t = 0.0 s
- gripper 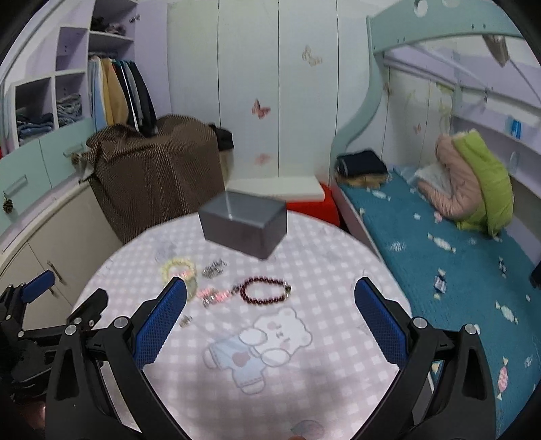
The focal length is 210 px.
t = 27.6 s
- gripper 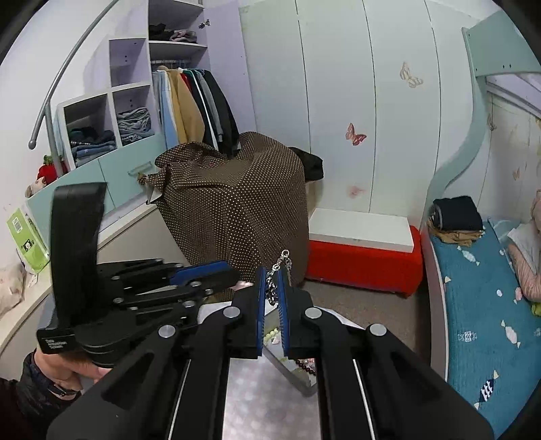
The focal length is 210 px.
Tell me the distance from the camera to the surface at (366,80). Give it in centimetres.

about 85.8 centimetres

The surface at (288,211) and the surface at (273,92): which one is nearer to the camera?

the surface at (288,211)

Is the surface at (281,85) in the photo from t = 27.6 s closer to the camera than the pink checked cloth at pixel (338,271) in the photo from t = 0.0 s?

no

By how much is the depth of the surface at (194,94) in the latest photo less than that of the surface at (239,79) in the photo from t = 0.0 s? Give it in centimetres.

19.0 centimetres

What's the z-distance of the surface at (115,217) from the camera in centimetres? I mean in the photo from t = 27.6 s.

about 74.3 centimetres

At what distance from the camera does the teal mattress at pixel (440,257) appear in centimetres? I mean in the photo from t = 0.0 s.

about 66.6 centimetres

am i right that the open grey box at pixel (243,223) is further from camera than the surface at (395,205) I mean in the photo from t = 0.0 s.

no

